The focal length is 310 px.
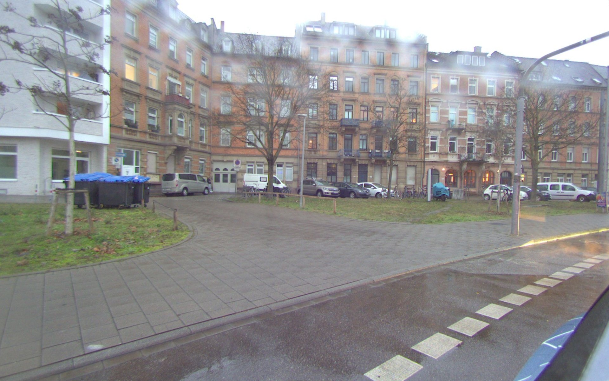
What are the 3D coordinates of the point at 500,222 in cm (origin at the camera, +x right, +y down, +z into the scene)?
(787, 136, 1241)

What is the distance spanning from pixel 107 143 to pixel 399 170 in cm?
3139

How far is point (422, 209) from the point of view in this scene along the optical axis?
16.9 metres

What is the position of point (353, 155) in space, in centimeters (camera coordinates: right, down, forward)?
(640, -366, 3775)

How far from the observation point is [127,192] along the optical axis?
1426cm

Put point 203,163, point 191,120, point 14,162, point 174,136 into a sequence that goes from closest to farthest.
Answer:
point 14,162 < point 174,136 < point 191,120 < point 203,163

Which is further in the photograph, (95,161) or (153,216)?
(95,161)

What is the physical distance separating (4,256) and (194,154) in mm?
29610

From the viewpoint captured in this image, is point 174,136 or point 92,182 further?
point 174,136

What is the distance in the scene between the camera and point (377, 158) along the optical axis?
1538 inches

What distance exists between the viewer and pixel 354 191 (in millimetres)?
25551

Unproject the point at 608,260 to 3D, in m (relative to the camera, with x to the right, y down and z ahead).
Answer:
(6.48, 1.48, 6.62)

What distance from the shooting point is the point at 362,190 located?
83.0ft

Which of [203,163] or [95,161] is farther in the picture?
[203,163]

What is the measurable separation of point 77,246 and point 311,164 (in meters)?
36.1

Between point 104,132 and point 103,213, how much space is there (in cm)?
1481

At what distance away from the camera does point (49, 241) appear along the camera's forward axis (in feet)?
21.2

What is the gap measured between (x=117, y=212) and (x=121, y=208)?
193 centimetres

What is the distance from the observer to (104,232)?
7360mm

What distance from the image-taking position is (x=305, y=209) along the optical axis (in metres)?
15.1

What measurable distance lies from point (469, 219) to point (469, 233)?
386 centimetres

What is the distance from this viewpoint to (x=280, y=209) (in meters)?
14.8

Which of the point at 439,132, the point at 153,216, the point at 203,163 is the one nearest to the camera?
the point at 153,216
